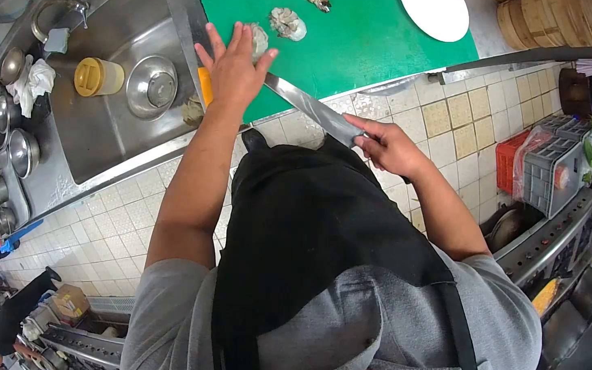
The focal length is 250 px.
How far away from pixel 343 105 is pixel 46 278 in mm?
3717

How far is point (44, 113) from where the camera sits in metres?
0.45

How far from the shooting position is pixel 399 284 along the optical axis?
190mm

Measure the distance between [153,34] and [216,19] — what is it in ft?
1.65

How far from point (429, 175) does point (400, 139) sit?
0.08 m

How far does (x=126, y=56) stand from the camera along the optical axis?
0.71 meters

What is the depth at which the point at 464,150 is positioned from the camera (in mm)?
1366

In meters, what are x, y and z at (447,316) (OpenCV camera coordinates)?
(0.124, 0.106, 0.153)

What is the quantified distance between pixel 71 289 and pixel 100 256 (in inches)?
25.13

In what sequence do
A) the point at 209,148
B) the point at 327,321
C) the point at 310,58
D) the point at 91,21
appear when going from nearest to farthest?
the point at 327,321
the point at 209,148
the point at 310,58
the point at 91,21

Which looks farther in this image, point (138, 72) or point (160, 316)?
point (138, 72)

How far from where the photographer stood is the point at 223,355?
5.87 inches

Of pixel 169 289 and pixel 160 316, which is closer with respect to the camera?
pixel 160 316

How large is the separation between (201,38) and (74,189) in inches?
23.65

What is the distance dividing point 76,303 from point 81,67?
236.0 centimetres

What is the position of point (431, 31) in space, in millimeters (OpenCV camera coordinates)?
(305, -315, 404)

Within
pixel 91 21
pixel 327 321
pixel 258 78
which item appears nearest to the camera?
pixel 327 321

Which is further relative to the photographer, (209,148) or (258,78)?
(258,78)

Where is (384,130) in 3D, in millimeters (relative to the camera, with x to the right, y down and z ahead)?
(152, -89, 399)

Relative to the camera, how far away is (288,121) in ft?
4.24

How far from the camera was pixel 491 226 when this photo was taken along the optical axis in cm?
140.5

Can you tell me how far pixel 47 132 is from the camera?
0.48m

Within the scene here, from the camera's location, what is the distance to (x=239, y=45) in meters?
0.38
